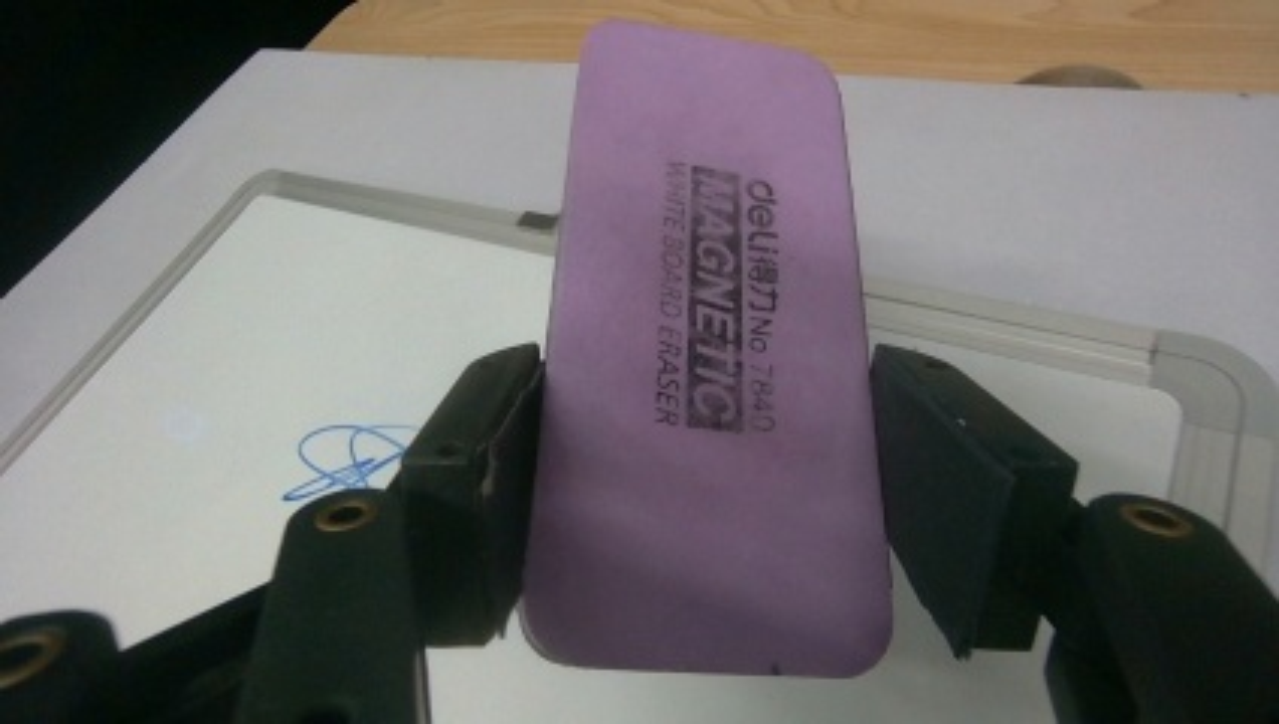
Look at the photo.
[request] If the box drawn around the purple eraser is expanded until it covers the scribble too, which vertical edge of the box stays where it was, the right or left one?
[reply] right
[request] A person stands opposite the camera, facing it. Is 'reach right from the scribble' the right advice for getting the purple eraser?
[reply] no
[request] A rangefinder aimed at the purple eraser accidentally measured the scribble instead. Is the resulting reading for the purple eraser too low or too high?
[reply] too high
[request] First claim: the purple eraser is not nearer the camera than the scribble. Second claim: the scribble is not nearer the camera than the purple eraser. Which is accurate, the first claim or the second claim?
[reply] the second claim
